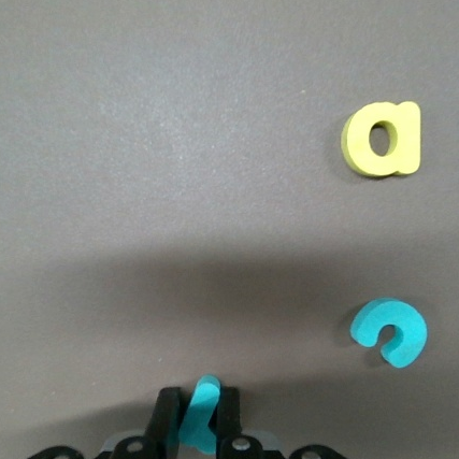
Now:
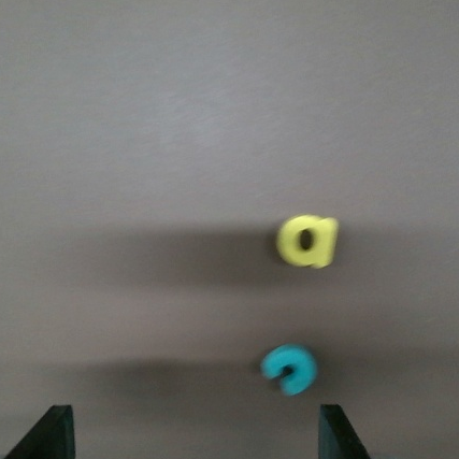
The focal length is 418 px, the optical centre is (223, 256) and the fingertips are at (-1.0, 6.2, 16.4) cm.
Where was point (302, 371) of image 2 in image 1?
[408, 332]
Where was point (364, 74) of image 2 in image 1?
out of view
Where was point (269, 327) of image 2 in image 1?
[349, 276]
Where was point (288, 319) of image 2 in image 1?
[374, 260]
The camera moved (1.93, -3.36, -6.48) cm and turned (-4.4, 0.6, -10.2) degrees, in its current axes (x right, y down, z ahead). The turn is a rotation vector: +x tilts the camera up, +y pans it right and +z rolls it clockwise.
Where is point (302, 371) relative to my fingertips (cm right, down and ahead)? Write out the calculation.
Same point in image 1: (408, 332)
Lens distortion: small
Without the rotation = (408, 332) rotated by (4.4, -0.6, 10.2) degrees = (387, 330)
Shift in x = 387 − 302 = 85 px
Pixels from centre = 387 − 223 = 164 px
Depth = (focal length × move right − pixels from centre × move ahead) / shift = (418 × 1.93 − 164 × (-6.48)) / 85 = (806.74 − (-1062.72)) / 85 = 1869.46 / 85 = 22.0 cm
Right of the camera = (x − centre x) × depth / focal length = (302 − 223) × 22.0 / 418 = 4.2 cm
Down from the camera = (y − centre y) × depth / focal length = (371 − 256) × 22.0 / 418 = 6.1 cm
Offset = (right, down, depth) − fingertips = (4.2, 6.1, 22.0) − (-1.0, 6.2, 16.4) = (5.2, -0.1, 5.6) cm
Would the fingertips close on that exact spot? no
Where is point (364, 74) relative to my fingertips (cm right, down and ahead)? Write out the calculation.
Same point in image 1: out of view, so can't triangulate
Estimated depth ≈ 19.5 cm
Right of the camera ≈ 6.7 cm
Down from the camera ≈ -8.6 cm
Offset = (right, down, depth) − fingertips = (6.7, -8.6, 19.5) − (-1.0, 6.2, 16.4) = (7.7, -14.8, 3.1) cm
Would the fingertips close on that exact spot? no
